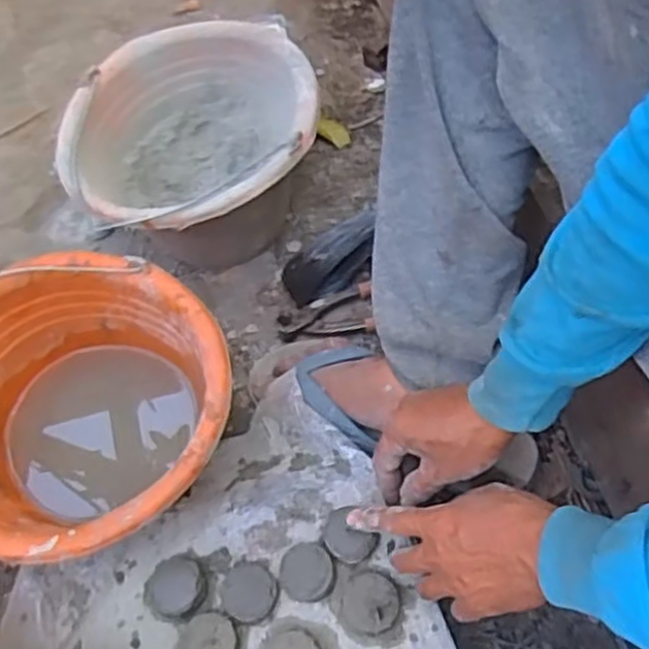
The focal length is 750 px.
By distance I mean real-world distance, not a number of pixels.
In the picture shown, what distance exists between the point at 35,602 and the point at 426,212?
1.418ft

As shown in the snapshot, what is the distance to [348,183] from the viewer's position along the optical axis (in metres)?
0.874

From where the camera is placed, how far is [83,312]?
68.3 cm

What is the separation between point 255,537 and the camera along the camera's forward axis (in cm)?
61.5

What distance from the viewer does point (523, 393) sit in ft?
1.625

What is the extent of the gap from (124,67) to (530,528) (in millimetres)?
601

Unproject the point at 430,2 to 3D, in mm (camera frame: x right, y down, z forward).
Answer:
(76, -226, 524)

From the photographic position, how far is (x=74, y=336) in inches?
27.65

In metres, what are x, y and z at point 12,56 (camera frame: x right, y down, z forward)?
(-0.429, -0.372, 1.049)

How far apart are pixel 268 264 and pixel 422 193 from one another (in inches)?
11.41

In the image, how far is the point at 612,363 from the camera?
0.473 meters

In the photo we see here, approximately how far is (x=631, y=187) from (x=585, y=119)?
0.088 meters

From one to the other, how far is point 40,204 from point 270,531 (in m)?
0.521

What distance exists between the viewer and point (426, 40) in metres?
0.520

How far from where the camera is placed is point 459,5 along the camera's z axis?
0.502 metres

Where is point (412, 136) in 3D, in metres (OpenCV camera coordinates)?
(0.069, -0.145, 0.576)

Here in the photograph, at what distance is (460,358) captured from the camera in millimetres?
594
